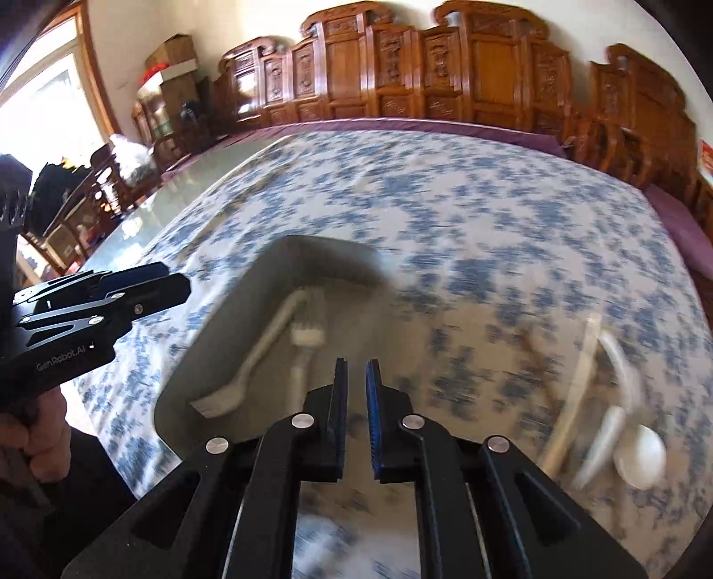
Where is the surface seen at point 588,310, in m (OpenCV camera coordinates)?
(0.235, 0.010, 0.203)

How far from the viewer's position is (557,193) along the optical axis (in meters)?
0.34

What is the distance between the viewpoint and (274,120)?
1328mm

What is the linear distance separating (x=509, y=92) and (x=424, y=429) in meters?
1.30

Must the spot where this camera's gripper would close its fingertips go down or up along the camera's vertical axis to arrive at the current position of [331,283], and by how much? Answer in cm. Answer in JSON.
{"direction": "up", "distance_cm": 5.3}

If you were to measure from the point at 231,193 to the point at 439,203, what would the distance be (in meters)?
0.39

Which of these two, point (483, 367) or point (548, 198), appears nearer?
point (483, 367)

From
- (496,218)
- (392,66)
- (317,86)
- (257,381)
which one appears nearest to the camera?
(257,381)

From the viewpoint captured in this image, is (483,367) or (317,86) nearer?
(483,367)

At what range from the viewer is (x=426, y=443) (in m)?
0.07

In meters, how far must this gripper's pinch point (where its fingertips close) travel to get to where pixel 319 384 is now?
0.09

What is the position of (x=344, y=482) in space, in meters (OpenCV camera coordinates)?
(-0.007, 0.124, 0.157)

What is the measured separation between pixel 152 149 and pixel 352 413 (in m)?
1.87

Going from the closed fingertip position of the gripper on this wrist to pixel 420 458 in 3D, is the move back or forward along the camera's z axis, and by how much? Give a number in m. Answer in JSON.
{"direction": "back", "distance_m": 0.064}

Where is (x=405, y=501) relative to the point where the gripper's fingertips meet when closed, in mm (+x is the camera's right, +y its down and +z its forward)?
(32, 95, 14)

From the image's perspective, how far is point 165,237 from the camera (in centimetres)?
42.6

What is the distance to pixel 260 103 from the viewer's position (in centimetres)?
129.0

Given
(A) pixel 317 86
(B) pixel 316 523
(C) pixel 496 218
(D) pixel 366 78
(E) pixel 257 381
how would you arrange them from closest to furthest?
(B) pixel 316 523 → (E) pixel 257 381 → (C) pixel 496 218 → (D) pixel 366 78 → (A) pixel 317 86

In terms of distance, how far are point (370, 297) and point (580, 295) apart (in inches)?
8.85

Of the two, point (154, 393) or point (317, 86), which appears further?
point (317, 86)

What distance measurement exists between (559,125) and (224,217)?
1.28m

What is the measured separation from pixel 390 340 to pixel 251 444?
6.44 inches

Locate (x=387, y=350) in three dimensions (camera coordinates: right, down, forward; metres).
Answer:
(0.026, 0.040, 0.219)

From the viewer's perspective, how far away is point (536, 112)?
2.482 ft

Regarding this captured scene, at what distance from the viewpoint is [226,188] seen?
0.51 meters

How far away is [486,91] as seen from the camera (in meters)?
0.81

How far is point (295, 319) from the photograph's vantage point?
0.821 feet
